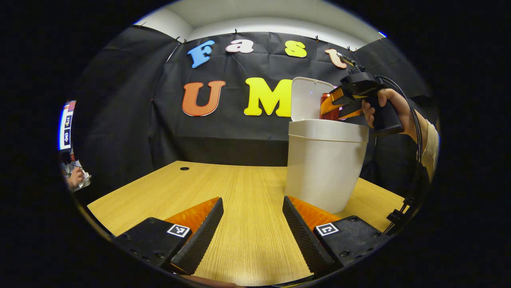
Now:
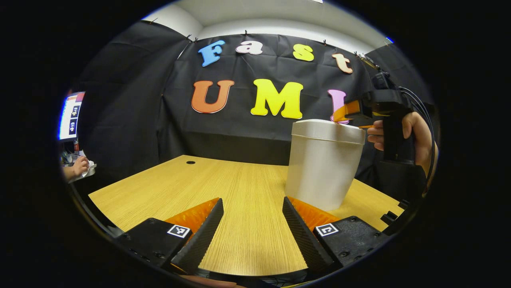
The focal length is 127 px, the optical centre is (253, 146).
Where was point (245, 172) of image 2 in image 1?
[242, 176]
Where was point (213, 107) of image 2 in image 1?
[204, 110]
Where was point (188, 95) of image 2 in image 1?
[178, 98]
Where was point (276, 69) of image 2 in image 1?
[268, 67]
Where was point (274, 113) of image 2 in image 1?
[269, 113]
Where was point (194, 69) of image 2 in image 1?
[184, 71]
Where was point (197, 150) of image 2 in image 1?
[191, 155]
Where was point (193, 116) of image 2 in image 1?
[184, 120]
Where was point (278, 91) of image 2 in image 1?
[272, 89]
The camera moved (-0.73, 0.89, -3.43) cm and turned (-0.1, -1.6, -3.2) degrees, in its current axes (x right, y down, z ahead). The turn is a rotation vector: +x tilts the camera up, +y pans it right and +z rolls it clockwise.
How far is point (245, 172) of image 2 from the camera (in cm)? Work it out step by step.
Match in image 1: (242, 176)
Lens distortion: small
Without the rotation = (242, 176) rotated by (0.1, 1.6, 3.2) degrees = (244, 175)
Disparity in y = 175 - 172 = 3 px, too small to triangulate
Estimated depth ≈ 59.6 cm
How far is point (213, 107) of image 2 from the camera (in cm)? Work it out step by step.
Match in image 1: (204, 110)
Lens distortion: too large to triangulate
Estimated depth ≈ 75.4 cm
